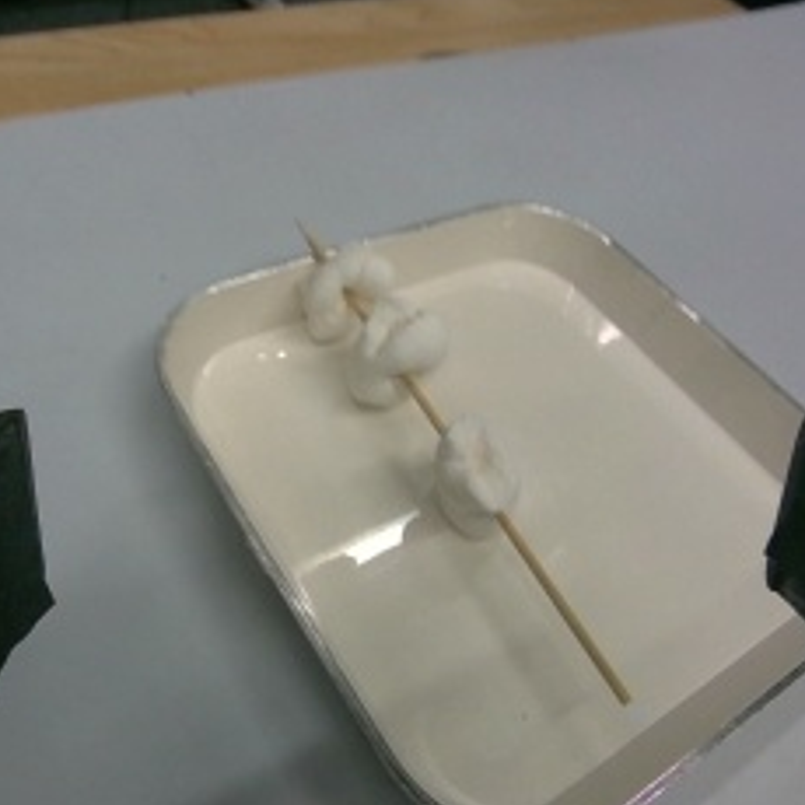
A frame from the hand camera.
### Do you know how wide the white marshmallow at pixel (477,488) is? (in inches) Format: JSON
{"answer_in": 0.7}

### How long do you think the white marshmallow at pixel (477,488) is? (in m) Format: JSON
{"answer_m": 0.025}

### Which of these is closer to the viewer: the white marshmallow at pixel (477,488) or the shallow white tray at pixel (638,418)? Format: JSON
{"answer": "white marshmallow"}

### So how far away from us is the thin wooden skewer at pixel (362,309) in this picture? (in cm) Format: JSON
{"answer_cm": 21.1}

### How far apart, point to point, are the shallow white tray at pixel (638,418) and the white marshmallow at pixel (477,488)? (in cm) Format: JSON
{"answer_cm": 7.1}

